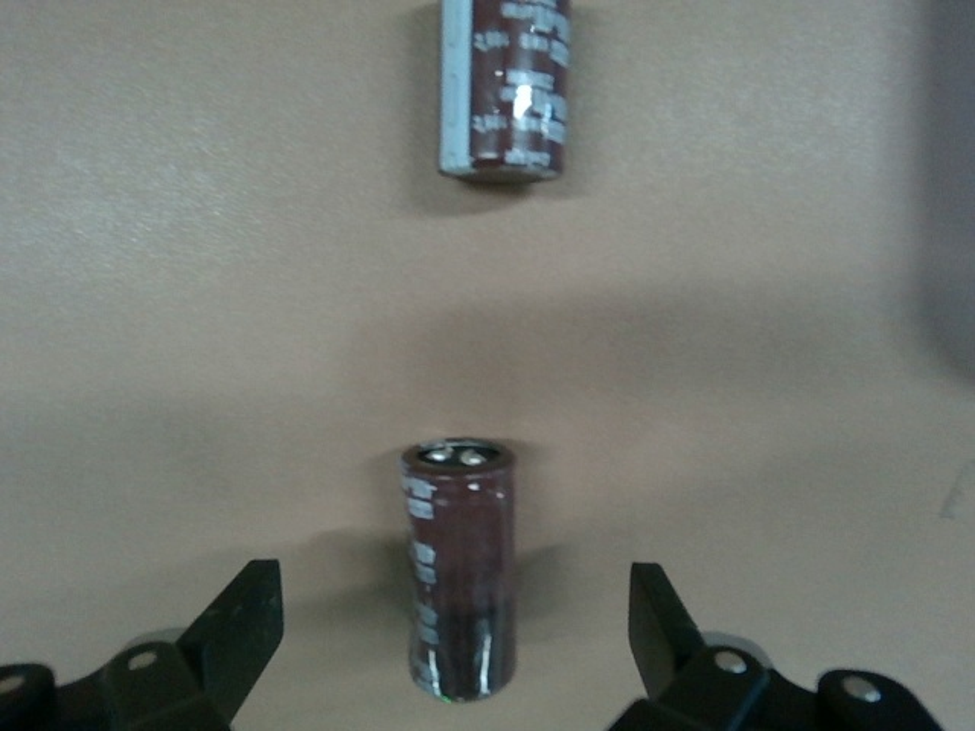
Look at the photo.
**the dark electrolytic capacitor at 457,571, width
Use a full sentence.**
Width-wise, the dark electrolytic capacitor at 457,571 comes in at 2.5 cm.

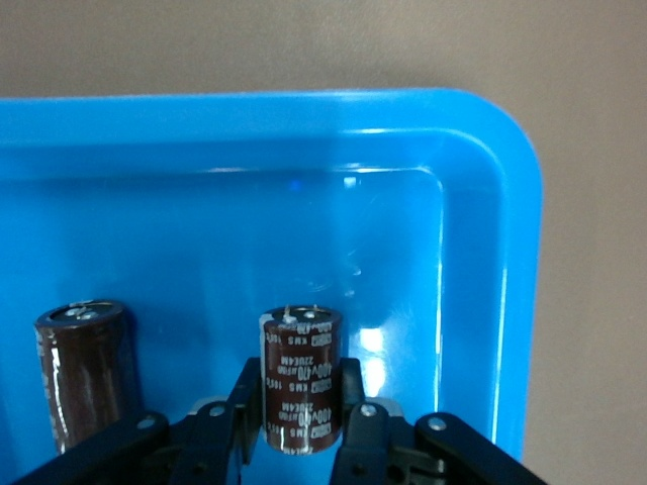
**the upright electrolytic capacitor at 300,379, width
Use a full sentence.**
Width-wise, the upright electrolytic capacitor at 300,379 comes in at 2.7 cm.

